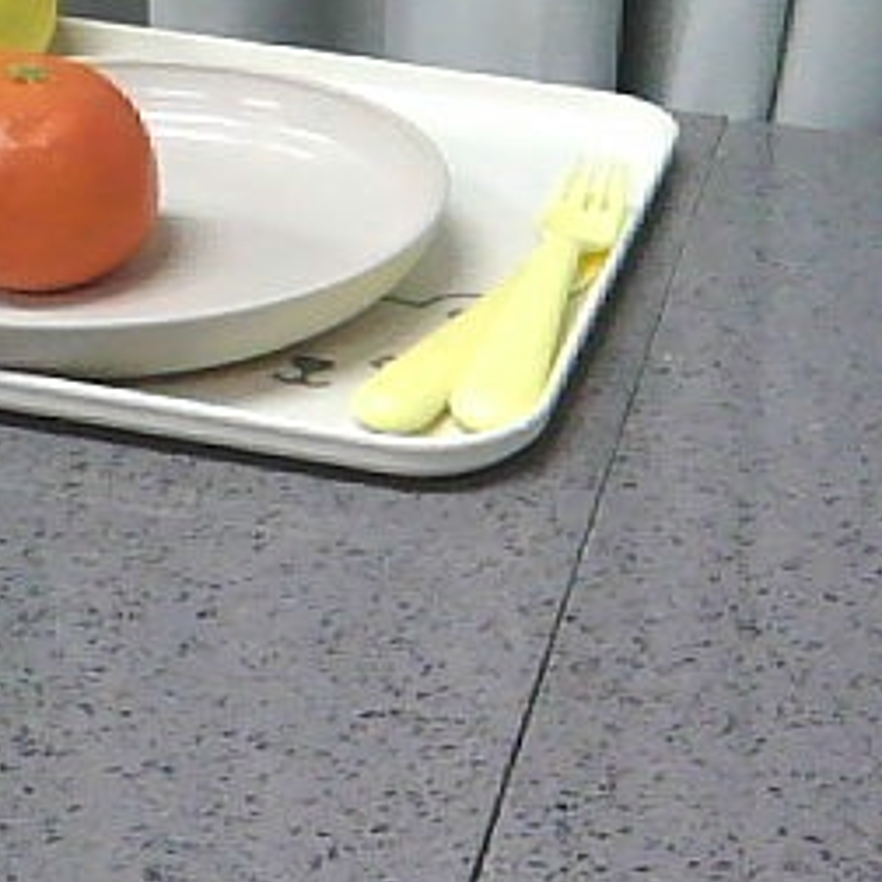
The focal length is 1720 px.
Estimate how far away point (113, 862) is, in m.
0.32
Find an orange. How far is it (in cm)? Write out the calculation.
Location: (22, 176)
Edges: (21, 54), (21, 288)
Size in the image = 288 - 54 = 234 px
True size ≈ 6.4 cm
Distance from the camera = focal length × true size / size in the image = 1720 × 6.4 / 234 = 47.0 cm
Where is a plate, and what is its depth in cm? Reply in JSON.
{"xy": [302, 197], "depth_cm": 55.8}
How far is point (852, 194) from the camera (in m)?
0.61
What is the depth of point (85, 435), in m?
0.44
